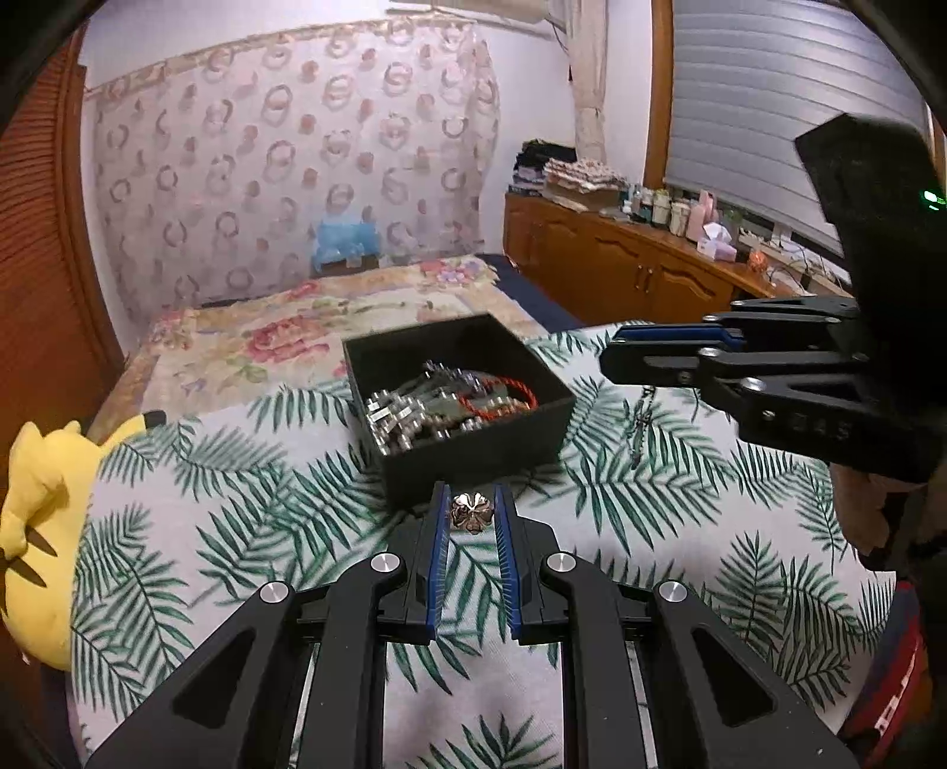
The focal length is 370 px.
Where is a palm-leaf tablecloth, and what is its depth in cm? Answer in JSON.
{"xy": [195, 526], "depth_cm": 18.9}
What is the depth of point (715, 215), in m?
1.121
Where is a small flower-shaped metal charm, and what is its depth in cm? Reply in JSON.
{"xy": [472, 514], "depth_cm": 12.6}
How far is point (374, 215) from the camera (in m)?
1.770
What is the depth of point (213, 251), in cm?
144.7
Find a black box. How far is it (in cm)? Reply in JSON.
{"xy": [473, 440], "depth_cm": 20.5}
